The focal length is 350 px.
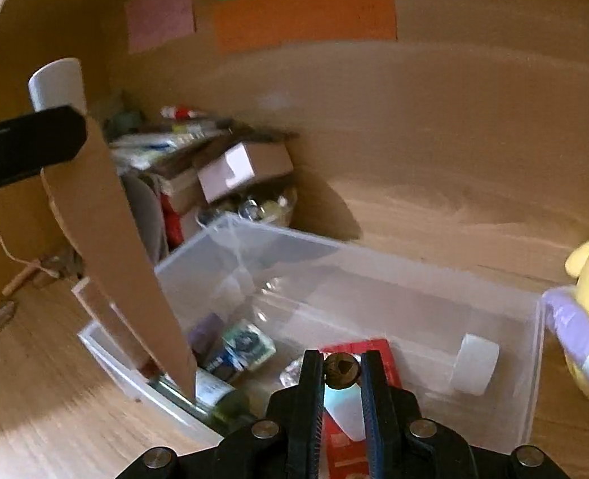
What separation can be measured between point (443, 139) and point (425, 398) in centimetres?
21.5

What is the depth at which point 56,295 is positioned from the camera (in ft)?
1.251

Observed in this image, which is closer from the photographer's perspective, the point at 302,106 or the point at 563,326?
the point at 563,326

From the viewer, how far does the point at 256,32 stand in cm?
32.0

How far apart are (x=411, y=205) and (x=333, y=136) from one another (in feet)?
0.339

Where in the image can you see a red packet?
[361,444]

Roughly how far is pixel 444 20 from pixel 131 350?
33.8 centimetres

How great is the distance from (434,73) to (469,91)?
1.28 inches

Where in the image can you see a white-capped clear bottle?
(218, 396)

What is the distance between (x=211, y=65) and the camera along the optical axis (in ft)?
1.219

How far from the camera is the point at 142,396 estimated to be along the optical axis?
0.227 meters

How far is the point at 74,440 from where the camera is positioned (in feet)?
0.680

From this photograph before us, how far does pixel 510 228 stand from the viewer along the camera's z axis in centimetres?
27.8

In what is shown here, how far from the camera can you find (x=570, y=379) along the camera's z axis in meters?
0.187

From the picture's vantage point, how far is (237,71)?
358 mm

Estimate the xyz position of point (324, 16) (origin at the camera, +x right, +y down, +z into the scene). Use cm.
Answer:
(2.1, -20.7, 27.5)

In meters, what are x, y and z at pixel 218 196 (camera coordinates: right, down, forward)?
(-0.079, -0.045, 0.354)

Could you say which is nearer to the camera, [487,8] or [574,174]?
[487,8]
